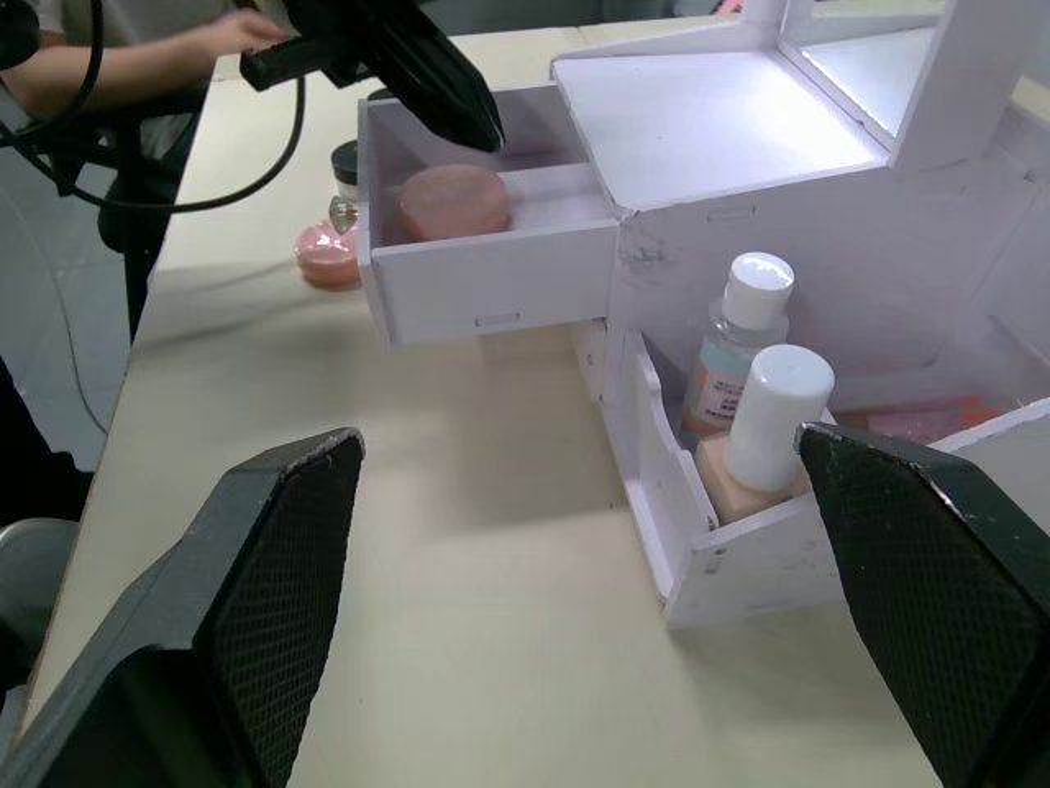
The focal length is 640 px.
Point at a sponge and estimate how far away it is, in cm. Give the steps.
Pixel: (453, 202)
Edge pixels: (401, 207), (507, 195)
Apparent span = sqrt((507 - 401)^2 + (207 - 195)^2) = 107 px
Physical span ≈ 5.3 cm
Distance = focal length * physical span / apparent span = 640 * 5.3 / 107 = 31.7 cm
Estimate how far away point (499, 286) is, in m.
0.26
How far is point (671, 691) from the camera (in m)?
0.24
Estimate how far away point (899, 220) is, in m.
0.27
